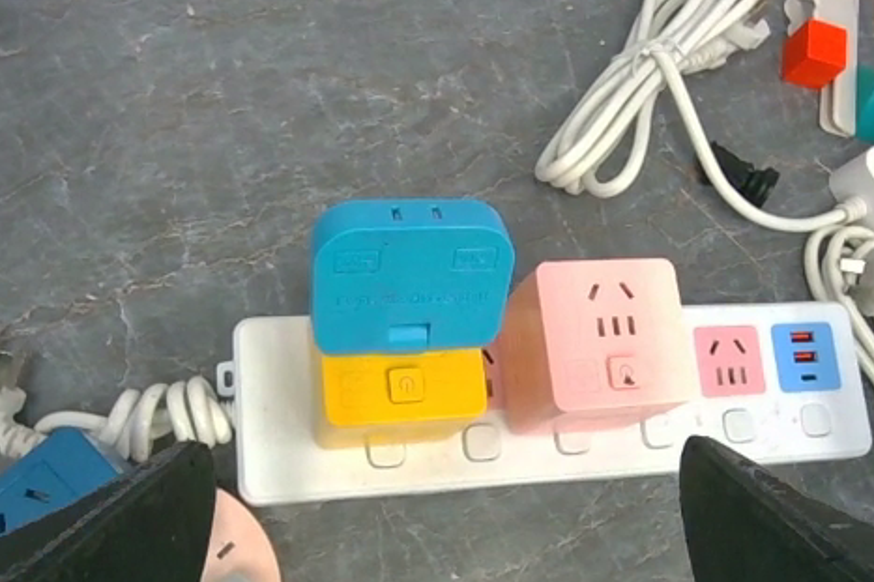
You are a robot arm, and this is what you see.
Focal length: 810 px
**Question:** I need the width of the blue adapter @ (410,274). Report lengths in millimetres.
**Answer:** I'd say 64 millimetres.

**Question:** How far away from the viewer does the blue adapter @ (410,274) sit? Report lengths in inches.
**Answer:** Roughly 10.2 inches.

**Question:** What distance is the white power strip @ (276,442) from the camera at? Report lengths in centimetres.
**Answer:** The white power strip @ (276,442) sits about 33.3 centimetres away.

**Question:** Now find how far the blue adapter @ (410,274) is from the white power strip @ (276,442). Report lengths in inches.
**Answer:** Close to 4.5 inches.

